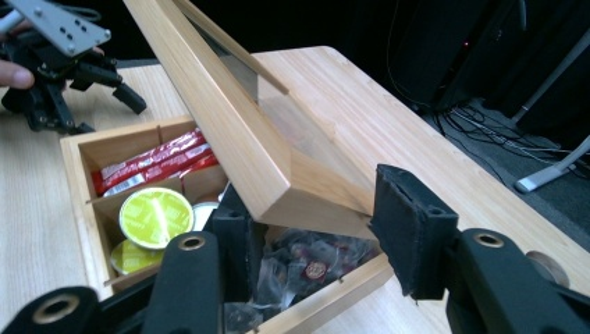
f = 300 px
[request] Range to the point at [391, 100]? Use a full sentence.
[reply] The point at [391, 100] has a depth from the camera of 55.8 cm.
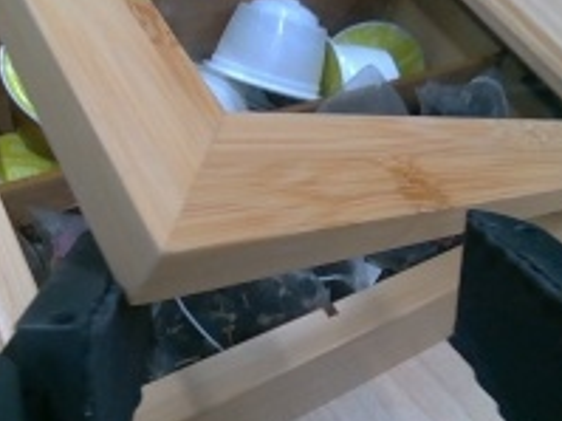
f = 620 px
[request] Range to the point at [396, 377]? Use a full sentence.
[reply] The point at [396, 377] has a depth from the camera of 24.4 cm.
